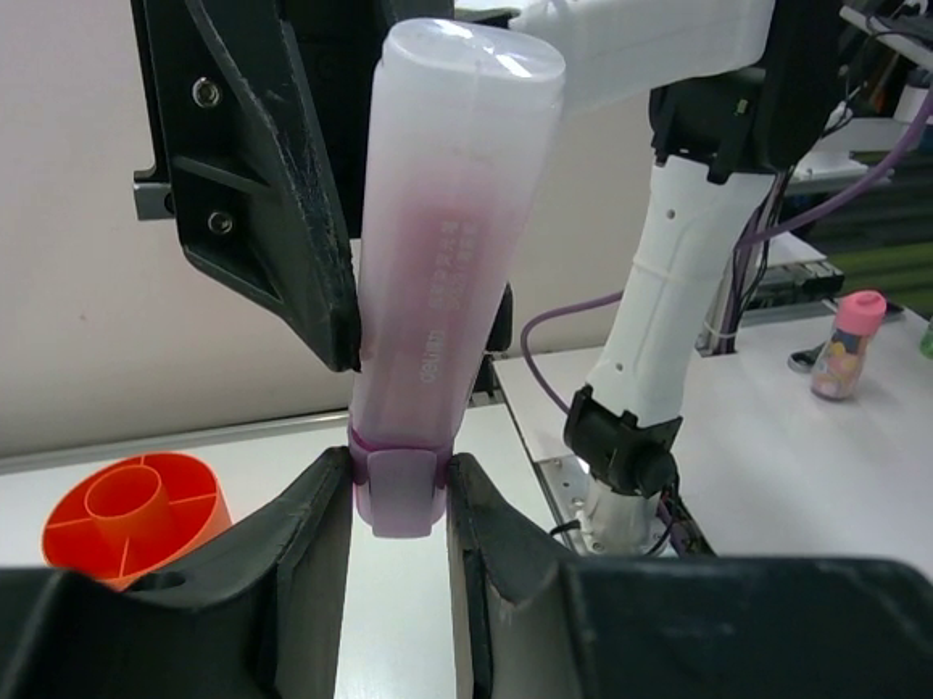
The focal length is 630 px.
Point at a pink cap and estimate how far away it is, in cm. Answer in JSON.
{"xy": [862, 310], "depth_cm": 65.2}
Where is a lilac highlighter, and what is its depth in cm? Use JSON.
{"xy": [469, 97], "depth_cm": 8.5}
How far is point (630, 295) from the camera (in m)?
0.462
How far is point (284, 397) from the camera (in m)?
0.828
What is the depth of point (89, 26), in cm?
55.4
